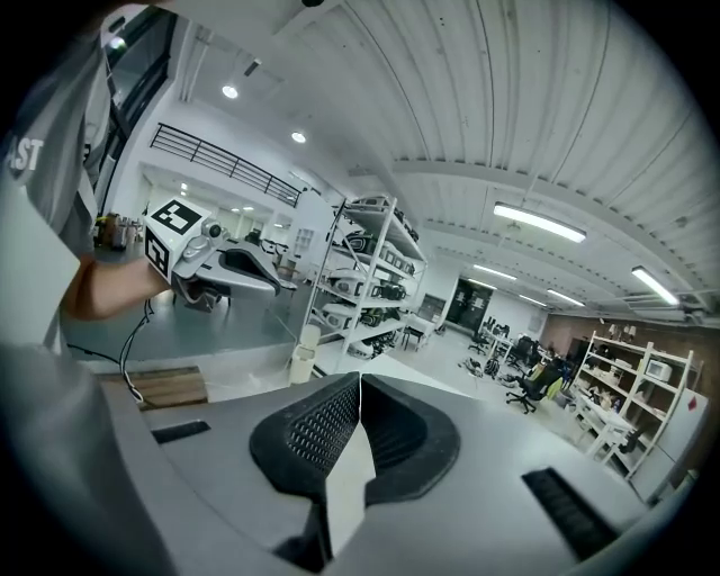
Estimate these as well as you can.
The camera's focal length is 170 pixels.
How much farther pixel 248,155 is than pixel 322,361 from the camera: 2.59 m.
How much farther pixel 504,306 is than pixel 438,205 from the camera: 2.19 m.
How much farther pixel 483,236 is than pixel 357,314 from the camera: 1.52 m.
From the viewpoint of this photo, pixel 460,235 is 3.28 m away.
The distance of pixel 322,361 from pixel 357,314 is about 0.84 m.
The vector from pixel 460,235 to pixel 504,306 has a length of 3.95 m.
